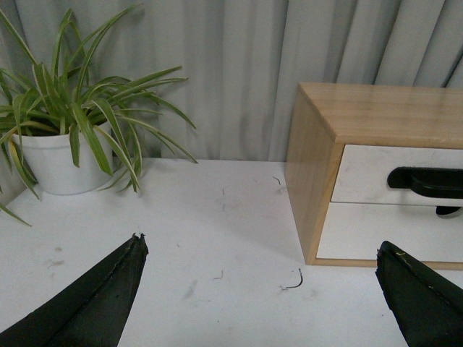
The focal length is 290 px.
Looking at this image, if the gripper moves 9.6 cm forward, will the fingertips stop short of the handle? Yes
Going from the handle at (431, 182) to the drawer at (367, 165), what are the camera-frame left/right, up/down and forward/back distances? Answer in centimeters. Use signs: + is right and up and forward. [-7.0, 1.9, 1.0]
